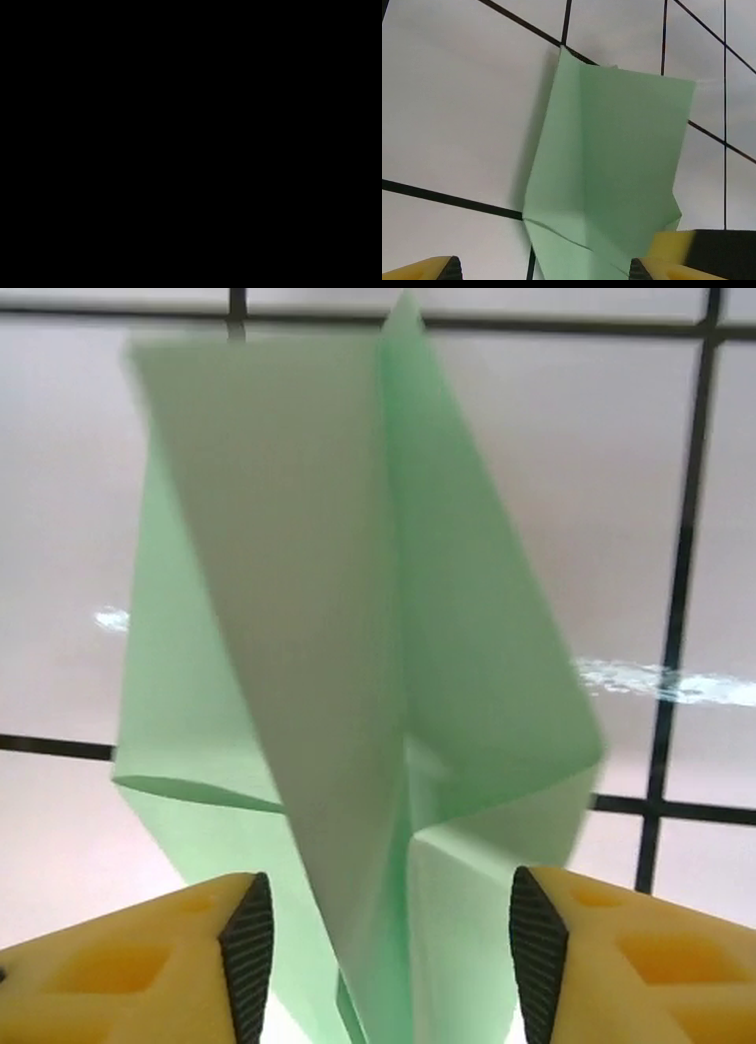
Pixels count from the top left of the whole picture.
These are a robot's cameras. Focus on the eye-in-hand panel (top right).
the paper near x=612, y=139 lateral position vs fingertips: 37 millimetres right.
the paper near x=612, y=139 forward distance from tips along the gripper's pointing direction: 124 millimetres.
